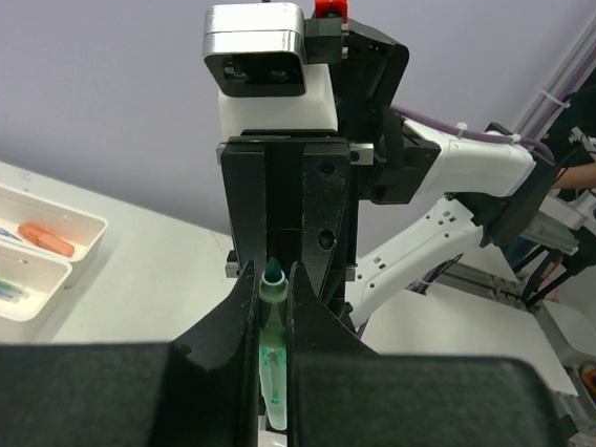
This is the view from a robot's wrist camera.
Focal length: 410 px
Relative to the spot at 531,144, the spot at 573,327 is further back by 178 cm.
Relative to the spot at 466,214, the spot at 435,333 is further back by 26 cm.
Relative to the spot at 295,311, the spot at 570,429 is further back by 56 cm.
